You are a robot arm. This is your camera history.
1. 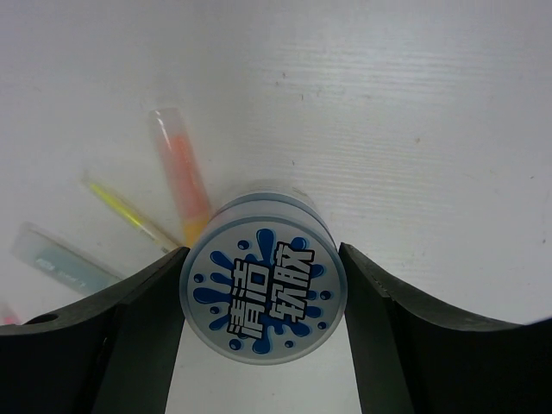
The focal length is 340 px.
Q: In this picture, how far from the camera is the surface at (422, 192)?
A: 24.4 cm
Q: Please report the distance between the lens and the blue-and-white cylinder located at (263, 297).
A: 13.0 cm
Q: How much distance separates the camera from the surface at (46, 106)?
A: 23.0 cm
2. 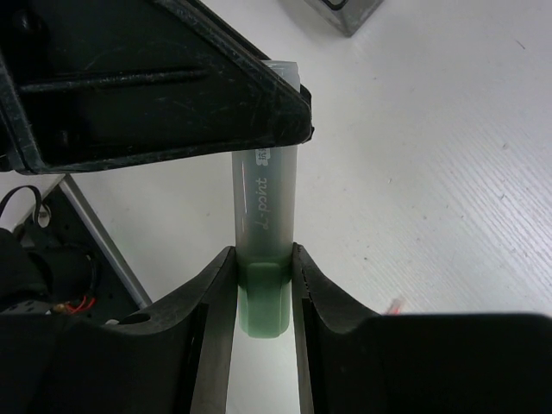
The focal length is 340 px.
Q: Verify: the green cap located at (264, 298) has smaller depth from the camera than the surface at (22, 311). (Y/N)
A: Y
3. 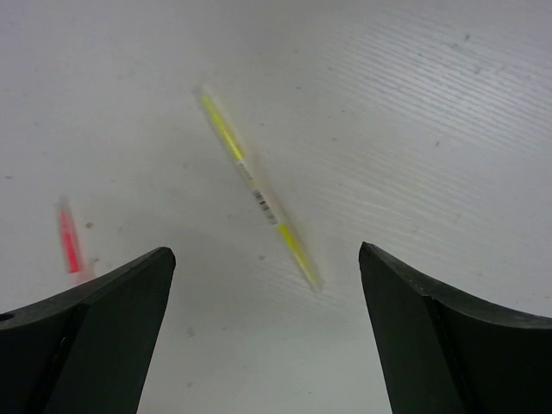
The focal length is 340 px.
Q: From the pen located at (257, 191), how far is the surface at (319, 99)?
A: 6.9 cm
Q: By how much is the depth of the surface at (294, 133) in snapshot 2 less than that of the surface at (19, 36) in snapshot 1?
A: 10.9 cm
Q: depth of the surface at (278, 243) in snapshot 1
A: 12.4 cm
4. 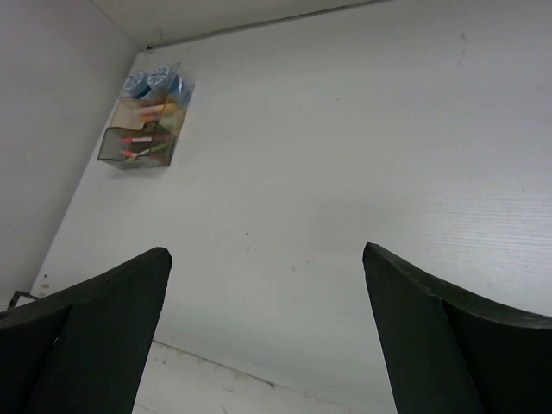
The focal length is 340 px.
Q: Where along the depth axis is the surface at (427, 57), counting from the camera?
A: 56.3 cm
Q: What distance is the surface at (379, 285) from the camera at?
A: 12.7 cm
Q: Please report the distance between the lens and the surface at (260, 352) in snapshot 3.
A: 24.9 cm
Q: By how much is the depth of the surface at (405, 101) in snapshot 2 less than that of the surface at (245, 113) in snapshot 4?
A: 39.3 cm
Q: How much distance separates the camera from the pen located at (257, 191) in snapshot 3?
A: 22.2 cm
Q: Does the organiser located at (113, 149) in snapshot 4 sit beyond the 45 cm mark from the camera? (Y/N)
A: Y
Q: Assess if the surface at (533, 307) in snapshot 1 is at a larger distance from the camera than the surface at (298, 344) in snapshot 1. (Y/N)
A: Y
